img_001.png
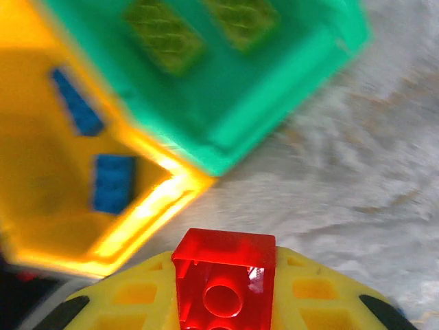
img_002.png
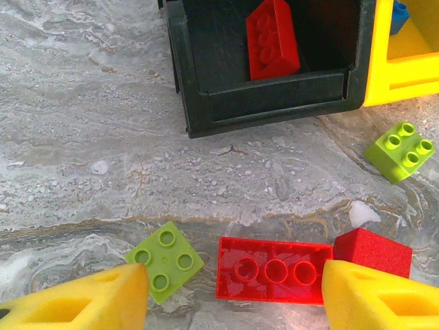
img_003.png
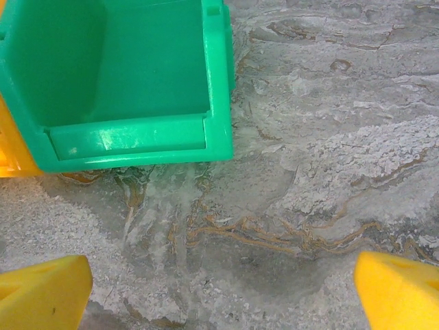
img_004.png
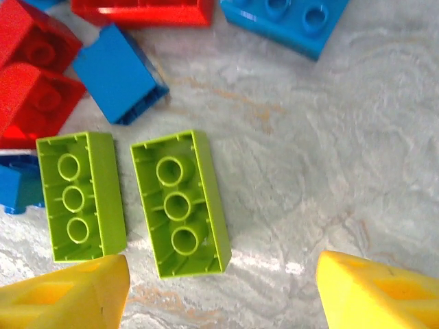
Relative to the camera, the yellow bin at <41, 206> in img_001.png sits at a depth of 19.5 centimeters.
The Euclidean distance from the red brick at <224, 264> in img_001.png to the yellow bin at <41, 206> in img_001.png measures 17.7 centimeters.
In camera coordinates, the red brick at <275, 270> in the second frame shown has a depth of 16.3 centimeters.
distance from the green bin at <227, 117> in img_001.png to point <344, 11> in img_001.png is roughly 7.8 centimeters
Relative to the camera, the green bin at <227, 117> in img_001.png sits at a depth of 15.5 centimeters.
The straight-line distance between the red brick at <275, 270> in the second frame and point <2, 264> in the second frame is 15.7 centimeters.
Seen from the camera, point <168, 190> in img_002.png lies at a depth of 19.7 centimeters.
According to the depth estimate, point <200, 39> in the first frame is 18.4 centimeters from the camera.
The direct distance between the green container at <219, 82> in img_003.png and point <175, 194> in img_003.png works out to 8.1 centimeters.
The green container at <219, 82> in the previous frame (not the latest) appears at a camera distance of 13.9 centimeters.
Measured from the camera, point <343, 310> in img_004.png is 7.5 centimeters away.
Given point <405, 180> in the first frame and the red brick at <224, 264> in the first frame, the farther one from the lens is point <405, 180> in the first frame.
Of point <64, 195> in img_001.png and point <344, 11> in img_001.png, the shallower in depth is point <344, 11> in img_001.png.
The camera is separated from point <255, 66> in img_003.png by 21.1 centimeters.
